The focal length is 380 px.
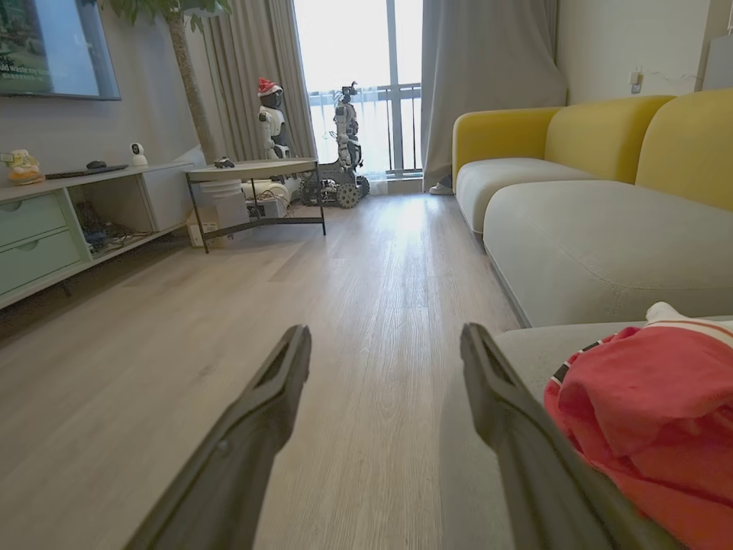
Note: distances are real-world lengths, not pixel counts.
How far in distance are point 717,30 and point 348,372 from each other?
1.977 m

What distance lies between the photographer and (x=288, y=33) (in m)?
3.311

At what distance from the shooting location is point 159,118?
270.8 centimetres

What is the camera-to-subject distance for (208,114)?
293.0 cm

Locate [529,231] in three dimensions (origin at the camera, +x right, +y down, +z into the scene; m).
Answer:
(0.449, -0.119, 1.022)

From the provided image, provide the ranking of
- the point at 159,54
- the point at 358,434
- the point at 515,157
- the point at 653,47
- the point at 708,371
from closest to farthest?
1. the point at 708,371
2. the point at 358,434
3. the point at 653,47
4. the point at 515,157
5. the point at 159,54

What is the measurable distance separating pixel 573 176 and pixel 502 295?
0.683 metres

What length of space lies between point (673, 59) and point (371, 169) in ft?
8.264

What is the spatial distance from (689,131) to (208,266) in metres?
2.088

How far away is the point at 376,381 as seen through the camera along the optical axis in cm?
98.0

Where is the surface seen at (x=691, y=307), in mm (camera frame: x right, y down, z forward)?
(509, 51, 563)

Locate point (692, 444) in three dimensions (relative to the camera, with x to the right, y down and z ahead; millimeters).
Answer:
(174, 91, 190)

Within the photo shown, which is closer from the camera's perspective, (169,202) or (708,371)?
(708,371)

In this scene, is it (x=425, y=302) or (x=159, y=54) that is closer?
(x=425, y=302)

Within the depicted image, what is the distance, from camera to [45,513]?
700 mm

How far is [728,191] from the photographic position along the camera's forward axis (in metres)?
0.994

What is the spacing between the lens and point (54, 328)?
57.87 inches

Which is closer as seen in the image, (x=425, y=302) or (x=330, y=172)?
(x=425, y=302)

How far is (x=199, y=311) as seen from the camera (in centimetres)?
148.3

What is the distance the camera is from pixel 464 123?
8.631ft

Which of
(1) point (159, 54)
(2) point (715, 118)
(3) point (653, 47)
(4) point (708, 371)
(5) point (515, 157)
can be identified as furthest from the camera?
(1) point (159, 54)

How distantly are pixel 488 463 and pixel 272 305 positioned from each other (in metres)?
1.238

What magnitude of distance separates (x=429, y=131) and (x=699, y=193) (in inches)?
91.66
